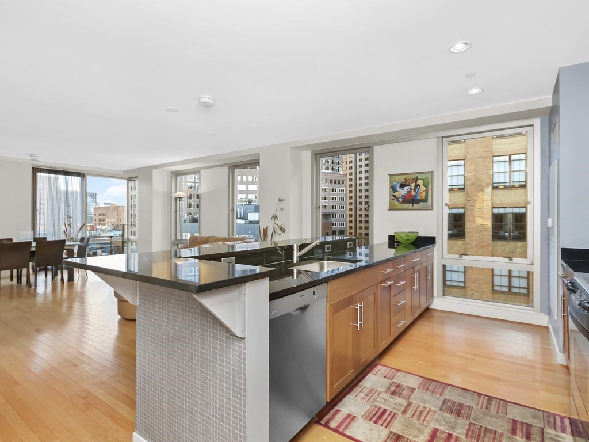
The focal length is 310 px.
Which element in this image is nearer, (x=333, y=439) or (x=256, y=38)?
(x=333, y=439)

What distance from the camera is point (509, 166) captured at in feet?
13.3

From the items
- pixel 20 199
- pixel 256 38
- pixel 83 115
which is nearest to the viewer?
pixel 256 38

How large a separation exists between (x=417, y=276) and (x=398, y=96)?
2067mm

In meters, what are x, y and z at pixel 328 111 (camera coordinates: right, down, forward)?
(0.42, -1.37, 3.92)

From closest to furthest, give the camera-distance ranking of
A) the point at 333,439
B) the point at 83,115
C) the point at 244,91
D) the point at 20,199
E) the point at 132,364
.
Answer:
the point at 333,439, the point at 132,364, the point at 244,91, the point at 83,115, the point at 20,199

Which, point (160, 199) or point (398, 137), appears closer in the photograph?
point (398, 137)

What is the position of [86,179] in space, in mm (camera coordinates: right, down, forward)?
(-5599, -1107, 8430)

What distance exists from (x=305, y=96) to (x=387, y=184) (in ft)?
6.98

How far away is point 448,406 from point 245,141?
184 inches

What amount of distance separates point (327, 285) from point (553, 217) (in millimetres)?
2719

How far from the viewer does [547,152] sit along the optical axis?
3674 millimetres

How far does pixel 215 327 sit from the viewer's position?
134 cm

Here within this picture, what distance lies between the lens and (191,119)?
4.27m

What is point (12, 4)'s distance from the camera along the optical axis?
1.94 m

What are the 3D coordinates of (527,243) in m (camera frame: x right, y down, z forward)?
(2.94, 0.28, 3.95)

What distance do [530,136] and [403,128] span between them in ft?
4.93

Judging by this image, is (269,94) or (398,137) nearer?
(269,94)

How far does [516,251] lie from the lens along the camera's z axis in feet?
13.3

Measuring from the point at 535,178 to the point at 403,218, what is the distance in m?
1.66

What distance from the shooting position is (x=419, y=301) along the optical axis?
12.4 feet

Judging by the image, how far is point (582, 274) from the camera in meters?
1.97

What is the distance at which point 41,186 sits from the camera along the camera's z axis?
7621mm
